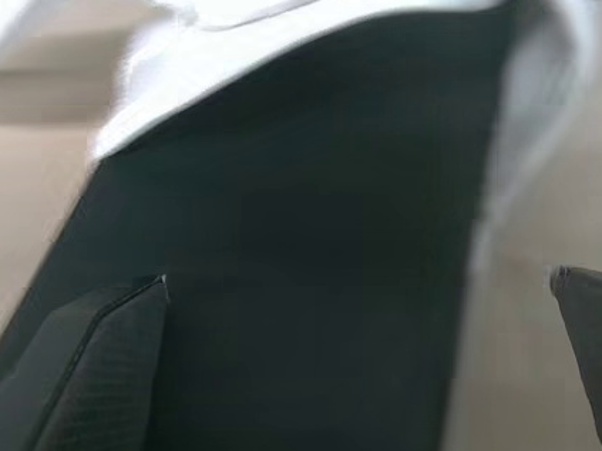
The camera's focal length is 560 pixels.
(1) What is the distance between the surface at (108, 357) and the surface at (591, 367), measured point to point? In cm, please.
Solution: 7.4cm
(2) How far is the surface at (591, 367) from me, looking through this camera? In cm, please.
Solution: 8.9cm
(3) I need to know which is nearer the camera, the surface at (71, 326) or the surface at (568, 312).
Solution: the surface at (71, 326)
(4) Depth estimate for the surface at (115, 353), please. In cm, please.
Solution: 7.5cm
(5) Depth reading at the surface at (108, 357)? In cm, please.
Solution: 7.2cm
